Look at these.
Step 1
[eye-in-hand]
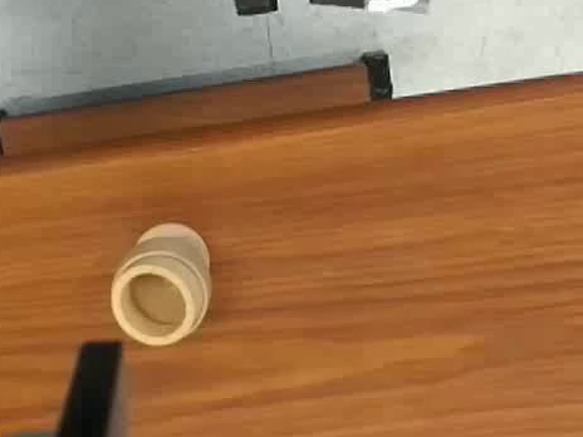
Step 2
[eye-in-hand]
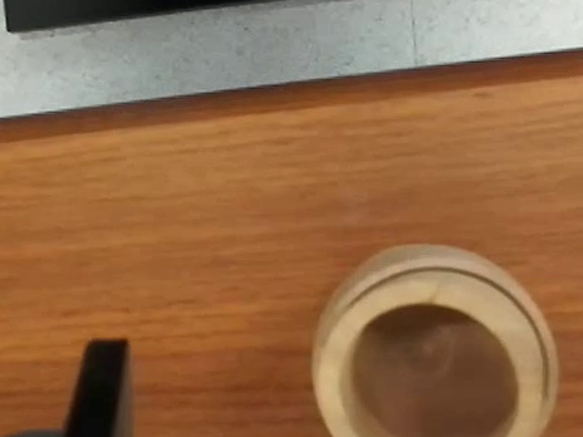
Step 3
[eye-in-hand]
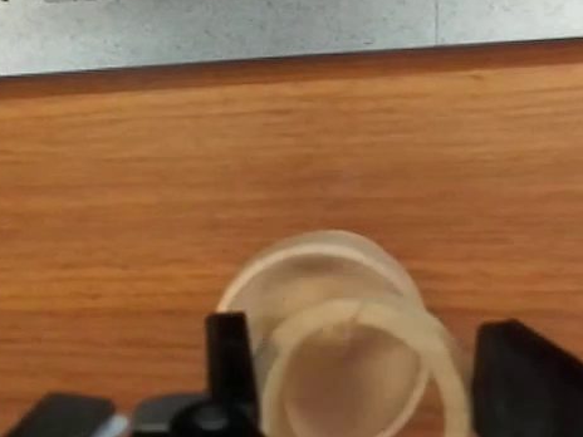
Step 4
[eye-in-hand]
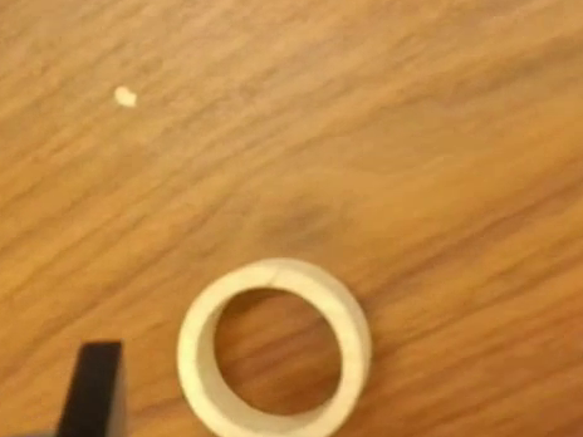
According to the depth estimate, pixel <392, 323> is 20.0 centimeters from the camera.
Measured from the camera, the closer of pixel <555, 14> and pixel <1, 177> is pixel <555, 14>.
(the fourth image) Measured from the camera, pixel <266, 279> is 19.9 centimeters away.
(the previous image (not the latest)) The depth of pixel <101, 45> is 99.7 centimeters.
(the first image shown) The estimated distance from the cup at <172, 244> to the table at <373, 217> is 10.6 centimeters.
